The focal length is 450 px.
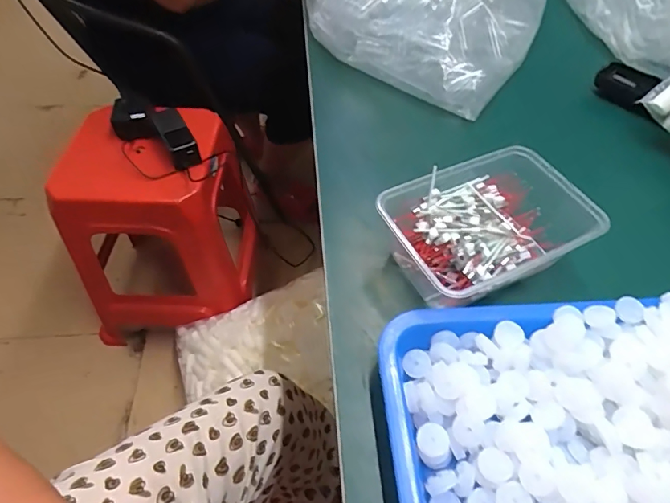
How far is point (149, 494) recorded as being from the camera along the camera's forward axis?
456mm

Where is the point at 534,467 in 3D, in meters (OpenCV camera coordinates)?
(0.125, 0.135, 0.283)

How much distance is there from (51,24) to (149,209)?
583 millimetres

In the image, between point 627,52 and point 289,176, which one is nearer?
point 627,52

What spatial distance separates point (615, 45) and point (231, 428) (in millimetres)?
746

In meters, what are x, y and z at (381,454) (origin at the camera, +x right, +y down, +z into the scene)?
(0.032, 0.139, 0.310)

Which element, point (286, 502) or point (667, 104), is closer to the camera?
point (667, 104)

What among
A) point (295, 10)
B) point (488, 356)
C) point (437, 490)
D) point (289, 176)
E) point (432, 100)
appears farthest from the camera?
point (289, 176)

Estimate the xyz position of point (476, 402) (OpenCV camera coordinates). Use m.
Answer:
(0.097, 0.104, 0.310)

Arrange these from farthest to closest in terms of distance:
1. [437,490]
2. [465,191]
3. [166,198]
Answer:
1. [166,198]
2. [465,191]
3. [437,490]

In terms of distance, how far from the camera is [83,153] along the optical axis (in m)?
0.952

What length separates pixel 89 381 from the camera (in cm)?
115.2

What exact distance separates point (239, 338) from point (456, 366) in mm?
707

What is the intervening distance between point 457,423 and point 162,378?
99.1cm

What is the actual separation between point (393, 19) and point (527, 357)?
495 mm

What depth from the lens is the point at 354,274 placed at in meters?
0.425

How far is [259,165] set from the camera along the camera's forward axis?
1572 mm

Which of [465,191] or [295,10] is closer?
[465,191]

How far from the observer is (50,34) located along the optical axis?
42.73 inches

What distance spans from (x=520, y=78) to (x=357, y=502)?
1.844 feet

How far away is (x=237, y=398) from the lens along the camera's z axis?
0.576 metres

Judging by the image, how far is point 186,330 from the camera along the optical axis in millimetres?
1047

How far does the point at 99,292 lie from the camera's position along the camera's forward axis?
106.3 cm
